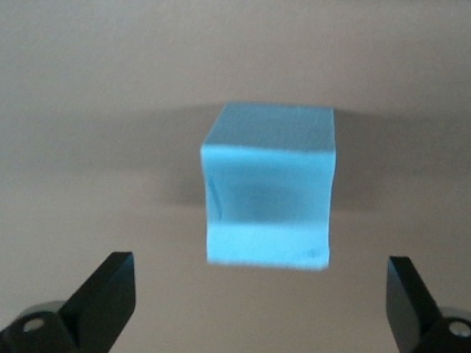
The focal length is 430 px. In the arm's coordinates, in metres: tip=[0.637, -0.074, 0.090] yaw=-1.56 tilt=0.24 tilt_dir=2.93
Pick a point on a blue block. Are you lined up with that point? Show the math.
Blue block: pixel (267, 185)
Where the gripper would land: (268, 238)
Error right in the picture ~ 0.000 m
Error up in the picture ~ 0.026 m
Picture right, in the arm's axes = (cos(yaw), sin(yaw)) = (cos(-1.56), sin(-1.56)) = (0.011, -1.000)
Picture up, in the arm's axes = (-sin(yaw), cos(yaw)) = (1.000, 0.011)
Move = error right * picture right + error up * picture up = 0.000 * (0.011, -1.000) + 0.026 * (1.000, 0.011) = (0.026, 0.000) m
New position = tip + move = (0.637, -0.074) + (0.026, 0.000) = (0.663, -0.074) m
Length of the move = sqrt(0.026**2 + 0.000**2) = 0.026 m
Lined up (within 0.02 m)? 0.026 >= 0.02, so no
